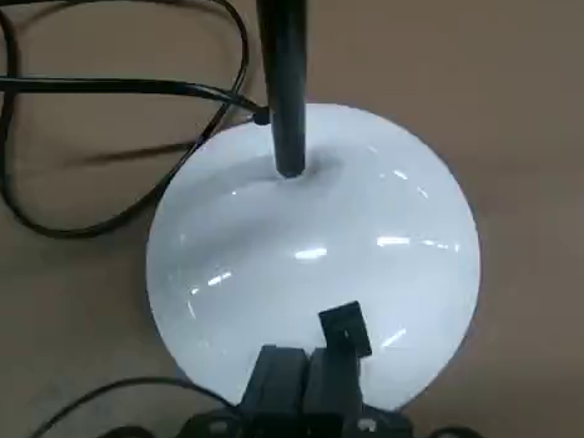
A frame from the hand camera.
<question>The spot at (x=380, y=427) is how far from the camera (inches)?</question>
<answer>Depth: 4.1 inches.</answer>
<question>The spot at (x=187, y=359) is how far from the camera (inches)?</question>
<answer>Depth: 7.8 inches.</answer>
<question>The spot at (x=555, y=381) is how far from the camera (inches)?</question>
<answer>Depth: 7.6 inches.</answer>
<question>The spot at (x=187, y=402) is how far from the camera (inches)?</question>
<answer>Depth: 7.8 inches.</answer>
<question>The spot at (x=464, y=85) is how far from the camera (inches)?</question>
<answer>Depth: 9.3 inches.</answer>
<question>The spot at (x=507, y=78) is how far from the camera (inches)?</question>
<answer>Depth: 9.3 inches.</answer>
